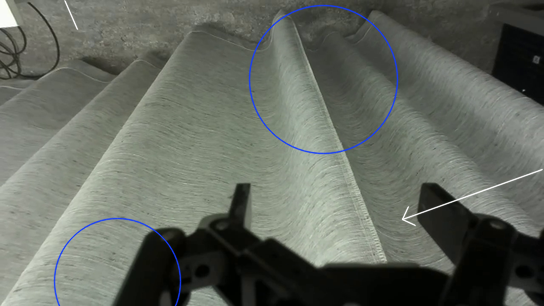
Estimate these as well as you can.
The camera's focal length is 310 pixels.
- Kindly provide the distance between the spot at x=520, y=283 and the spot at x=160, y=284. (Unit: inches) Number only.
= 4.9
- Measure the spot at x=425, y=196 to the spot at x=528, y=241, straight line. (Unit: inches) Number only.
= 1.8
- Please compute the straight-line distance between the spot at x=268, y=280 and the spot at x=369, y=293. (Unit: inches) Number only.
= 1.1
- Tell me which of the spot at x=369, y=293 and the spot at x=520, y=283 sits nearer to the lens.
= spot at x=369, y=293
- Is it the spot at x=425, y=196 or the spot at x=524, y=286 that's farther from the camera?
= spot at x=425, y=196
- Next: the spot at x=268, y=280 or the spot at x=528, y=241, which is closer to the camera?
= spot at x=268, y=280
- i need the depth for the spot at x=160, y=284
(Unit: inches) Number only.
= 3.4
